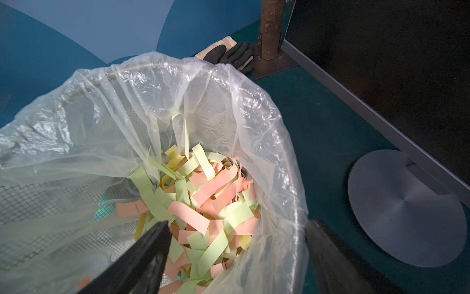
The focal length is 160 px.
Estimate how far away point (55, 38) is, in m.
0.395
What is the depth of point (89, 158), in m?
0.169
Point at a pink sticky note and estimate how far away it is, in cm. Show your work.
Location: (178, 208)
Edges: (170, 204), (207, 227)
Span in pixels = √((207 − 170)² + (227 − 204)²) = 44 px
True span ≈ 7.1 cm
Depth = focal length × true span ÷ span in pixels = 160 × 7.1 ÷ 44 = 25.8 cm
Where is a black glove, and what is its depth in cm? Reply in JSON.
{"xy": [237, 55], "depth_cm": 50.8}
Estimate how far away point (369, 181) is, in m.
0.342
